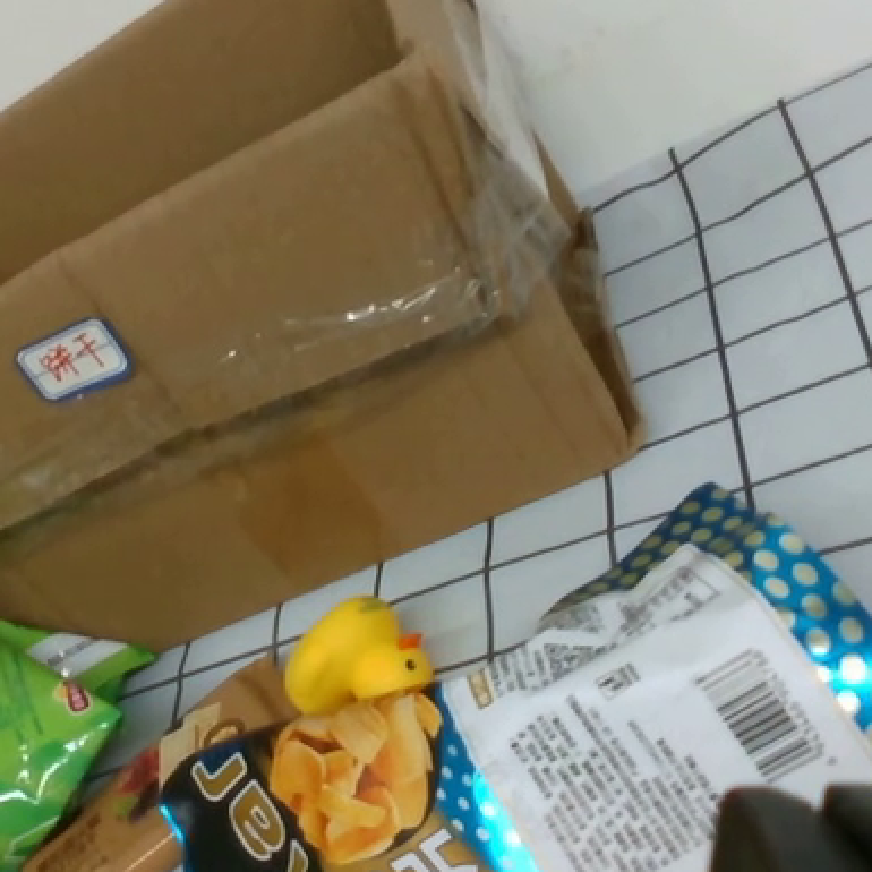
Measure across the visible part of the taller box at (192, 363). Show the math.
Actual size ≈ 24.3 cm
Endpoints: (58, 78), (301, 592)
Size in pixels = √((301 - 58)² + (592 - 78)²) = 569 px
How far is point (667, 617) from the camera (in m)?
0.394
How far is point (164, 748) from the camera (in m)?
0.527
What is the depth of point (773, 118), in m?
0.608
